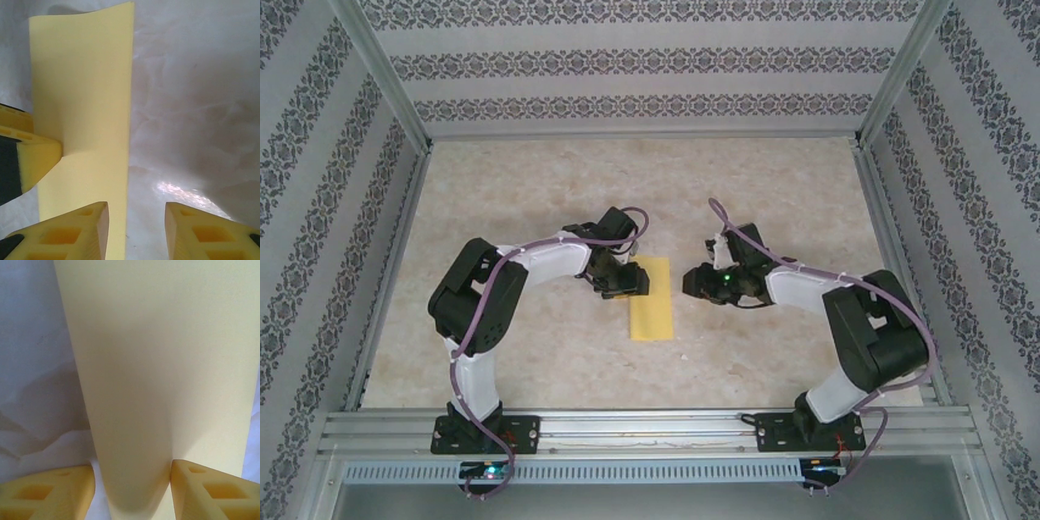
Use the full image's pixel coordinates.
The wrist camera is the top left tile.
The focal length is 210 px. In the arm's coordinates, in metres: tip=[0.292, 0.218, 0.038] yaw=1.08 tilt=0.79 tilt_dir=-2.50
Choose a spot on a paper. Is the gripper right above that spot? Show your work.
Paper: at (87, 81)
Where the gripper would land: (172, 192)
Offset right in the image ≈ -0.068 m
Offset up in the image ≈ 0.062 m
Image right, in the arm's axes = (cos(yaw), sin(yaw)) = (cos(1.08), sin(1.08)) = (0.471, 0.882)
Image up, in the arm's axes = (-sin(yaw), cos(yaw)) = (-0.882, 0.471)
Move = offset right × image right + offset up × image up = -0.068 × (0.471, 0.882) + 0.062 × (-0.882, 0.471) = (-0.087, -0.031) m
Goal = tip + move = (0.292, 0.218) + (-0.087, -0.031) = (0.205, 0.187) m
Length of the move = √((-0.087)² + (-0.031)²) = 0.092 m
Lined up (within 0.02 m)? 0.092 ≥ 0.02, so no
